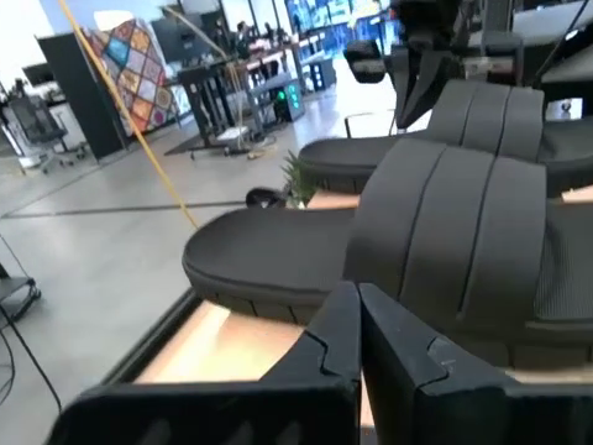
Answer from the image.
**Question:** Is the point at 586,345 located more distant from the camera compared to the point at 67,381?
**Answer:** no

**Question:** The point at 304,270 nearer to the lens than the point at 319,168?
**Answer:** yes

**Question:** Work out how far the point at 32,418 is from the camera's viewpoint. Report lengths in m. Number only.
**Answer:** 1.69

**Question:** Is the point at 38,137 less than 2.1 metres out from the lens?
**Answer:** no

